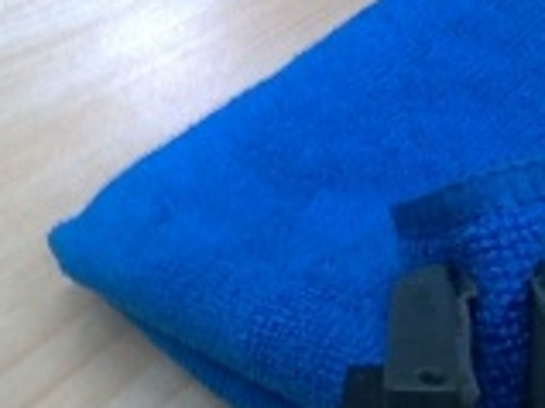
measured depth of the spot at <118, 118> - 212 millimeters
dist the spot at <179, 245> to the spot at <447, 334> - 75 millimeters
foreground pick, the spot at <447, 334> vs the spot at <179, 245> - The spot at <447, 334>
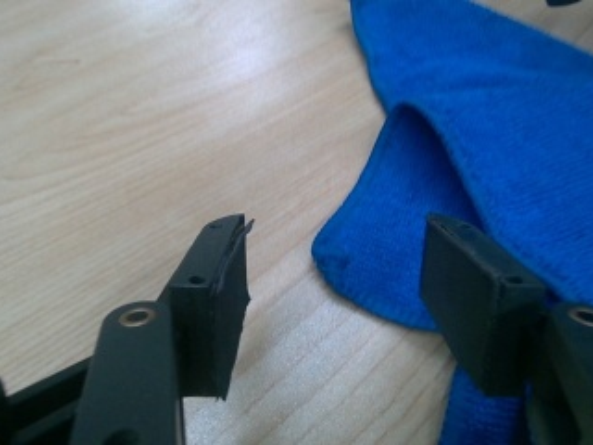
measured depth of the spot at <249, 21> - 215 millimeters
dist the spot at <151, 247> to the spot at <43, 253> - 38 millimeters
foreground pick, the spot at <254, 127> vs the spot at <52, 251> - The spot at <52, 251>
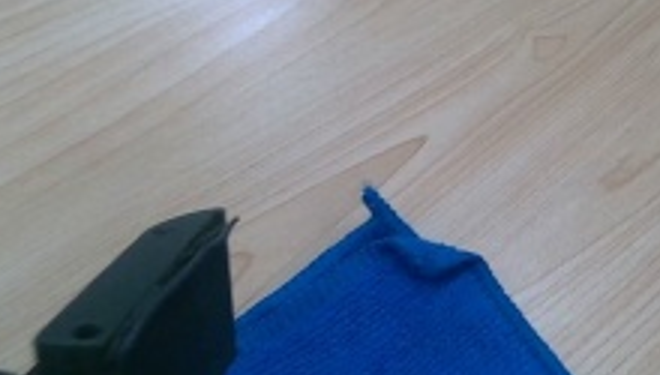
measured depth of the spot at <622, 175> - 215 millimeters
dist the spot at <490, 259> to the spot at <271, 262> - 65 millimeters
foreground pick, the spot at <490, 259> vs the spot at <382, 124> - The spot at <490, 259>
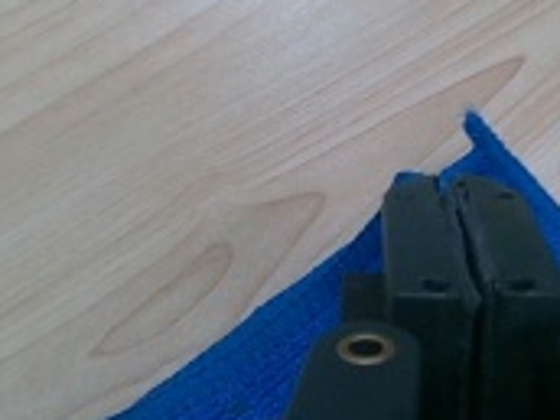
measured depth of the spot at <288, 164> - 176 millimeters
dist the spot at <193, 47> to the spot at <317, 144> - 47 millimeters
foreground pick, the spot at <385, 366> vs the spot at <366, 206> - The spot at <385, 366>
